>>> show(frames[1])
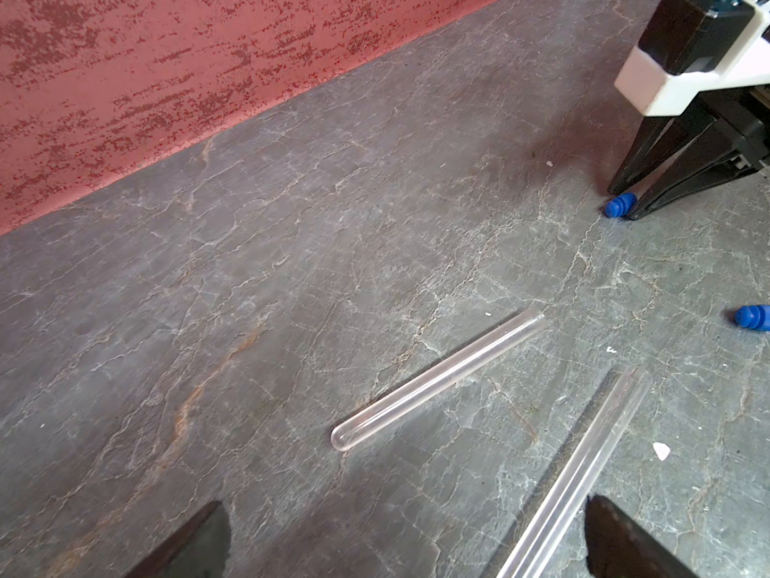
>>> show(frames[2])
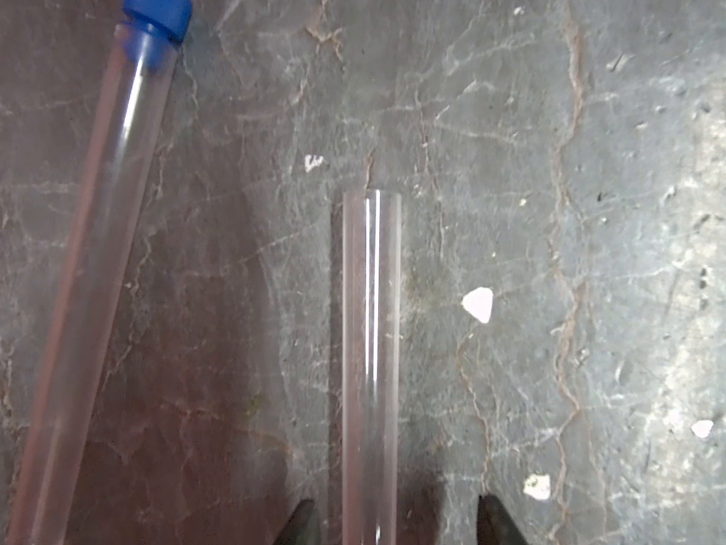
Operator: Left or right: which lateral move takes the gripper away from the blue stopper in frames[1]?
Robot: Left.
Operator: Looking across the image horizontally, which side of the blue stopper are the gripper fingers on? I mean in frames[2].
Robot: Right.
